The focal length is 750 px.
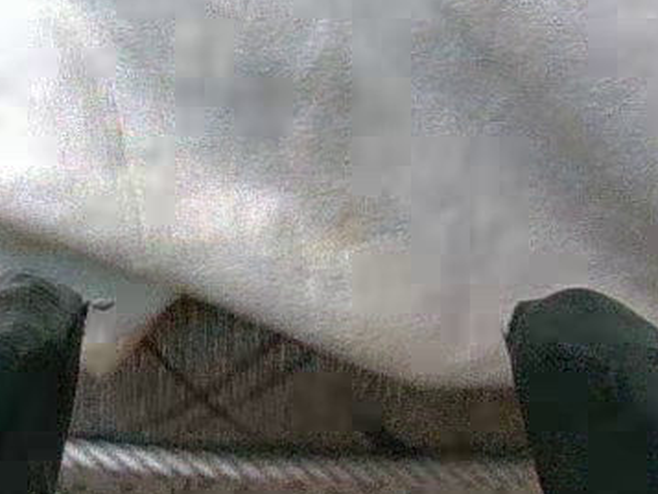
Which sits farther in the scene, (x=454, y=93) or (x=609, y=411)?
(x=454, y=93)

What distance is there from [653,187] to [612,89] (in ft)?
0.065

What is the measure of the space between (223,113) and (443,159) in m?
0.037

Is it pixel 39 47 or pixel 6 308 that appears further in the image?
pixel 39 47

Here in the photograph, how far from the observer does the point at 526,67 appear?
121 mm

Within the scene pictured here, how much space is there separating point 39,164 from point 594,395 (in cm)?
8.6

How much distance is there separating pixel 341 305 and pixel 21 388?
7.5 cm

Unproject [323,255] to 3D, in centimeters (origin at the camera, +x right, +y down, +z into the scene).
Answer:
(-0.1, 0.2, 13.2)

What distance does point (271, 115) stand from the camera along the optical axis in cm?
12.1

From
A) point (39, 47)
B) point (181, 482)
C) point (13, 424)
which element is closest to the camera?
point (13, 424)

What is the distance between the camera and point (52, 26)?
0.113 m

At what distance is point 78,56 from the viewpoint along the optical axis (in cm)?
11.4

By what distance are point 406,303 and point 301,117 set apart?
0.134 ft

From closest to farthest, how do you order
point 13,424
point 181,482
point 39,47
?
point 13,424
point 39,47
point 181,482

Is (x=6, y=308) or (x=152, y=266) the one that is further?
(x=152, y=266)

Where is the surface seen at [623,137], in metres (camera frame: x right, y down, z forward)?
(0.047, -0.017, 0.128)

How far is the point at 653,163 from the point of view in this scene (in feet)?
0.428

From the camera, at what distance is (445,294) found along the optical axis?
0.142 meters

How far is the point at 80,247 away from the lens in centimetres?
12.1

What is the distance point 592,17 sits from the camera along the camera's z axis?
0.118 meters

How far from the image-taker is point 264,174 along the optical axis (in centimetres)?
12.5

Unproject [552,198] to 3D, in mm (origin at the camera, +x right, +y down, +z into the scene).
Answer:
(37, -8, 134)

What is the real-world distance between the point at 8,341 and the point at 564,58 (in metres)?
0.092
